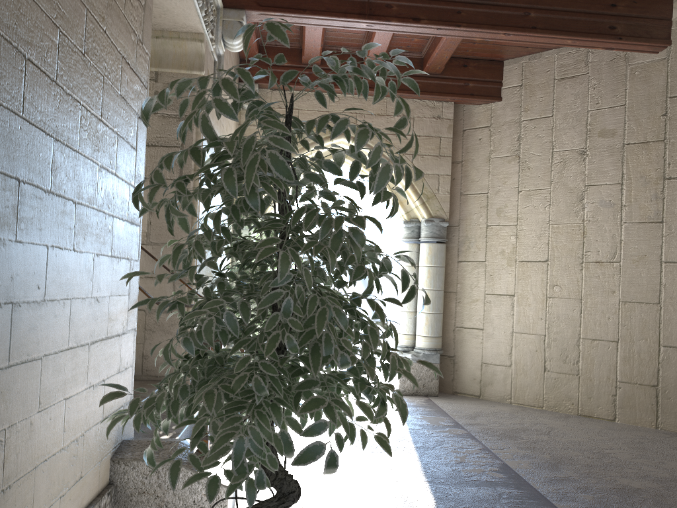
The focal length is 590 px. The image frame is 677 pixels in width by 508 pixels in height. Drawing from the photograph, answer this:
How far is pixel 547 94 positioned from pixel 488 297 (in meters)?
1.99

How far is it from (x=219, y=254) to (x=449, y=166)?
486 centimetres

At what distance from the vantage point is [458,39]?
4.90 metres

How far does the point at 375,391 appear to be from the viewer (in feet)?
4.49

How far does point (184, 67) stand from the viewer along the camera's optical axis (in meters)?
3.60

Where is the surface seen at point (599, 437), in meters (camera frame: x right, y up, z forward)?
(1.96, -1.17, 4.38)

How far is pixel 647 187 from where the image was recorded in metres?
4.88

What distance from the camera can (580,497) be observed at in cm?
304

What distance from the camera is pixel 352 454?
11.9 ft

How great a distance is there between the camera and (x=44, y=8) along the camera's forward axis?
1378 millimetres

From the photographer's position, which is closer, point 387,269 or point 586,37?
point 387,269

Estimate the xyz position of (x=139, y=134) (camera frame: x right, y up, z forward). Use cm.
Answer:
(-76, 56, 224)

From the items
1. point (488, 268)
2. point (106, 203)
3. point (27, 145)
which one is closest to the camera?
point (27, 145)

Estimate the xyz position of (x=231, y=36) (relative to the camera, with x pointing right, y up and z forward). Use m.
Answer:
(-0.75, 1.70, 4.07)

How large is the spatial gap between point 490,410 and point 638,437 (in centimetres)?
121

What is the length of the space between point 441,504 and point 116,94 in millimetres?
2285

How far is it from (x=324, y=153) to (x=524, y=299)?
7.97ft

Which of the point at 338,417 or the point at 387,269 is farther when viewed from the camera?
the point at 387,269

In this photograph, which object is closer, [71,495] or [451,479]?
[71,495]

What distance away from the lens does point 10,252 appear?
1270mm

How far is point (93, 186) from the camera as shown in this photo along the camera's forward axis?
69.4 inches

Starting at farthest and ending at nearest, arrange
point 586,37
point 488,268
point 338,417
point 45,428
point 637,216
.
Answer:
point 488,268 > point 637,216 > point 586,37 > point 45,428 > point 338,417

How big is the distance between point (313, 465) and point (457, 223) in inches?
134
